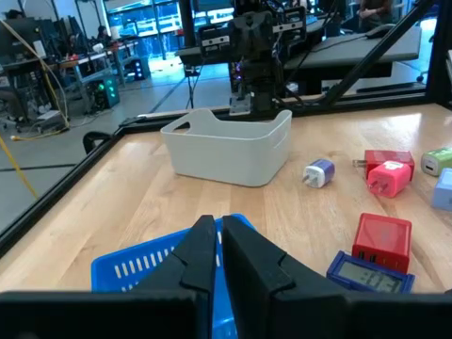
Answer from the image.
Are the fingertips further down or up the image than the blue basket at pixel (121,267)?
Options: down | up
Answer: up
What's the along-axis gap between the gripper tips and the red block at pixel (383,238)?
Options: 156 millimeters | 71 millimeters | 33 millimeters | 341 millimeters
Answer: 156 millimeters
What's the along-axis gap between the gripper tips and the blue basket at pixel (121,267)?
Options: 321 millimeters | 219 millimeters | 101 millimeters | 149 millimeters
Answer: 149 millimeters
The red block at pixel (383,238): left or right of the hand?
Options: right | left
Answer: right
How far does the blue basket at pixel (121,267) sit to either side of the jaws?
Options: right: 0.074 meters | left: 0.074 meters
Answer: left: 0.074 meters
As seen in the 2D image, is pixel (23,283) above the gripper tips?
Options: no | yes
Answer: no
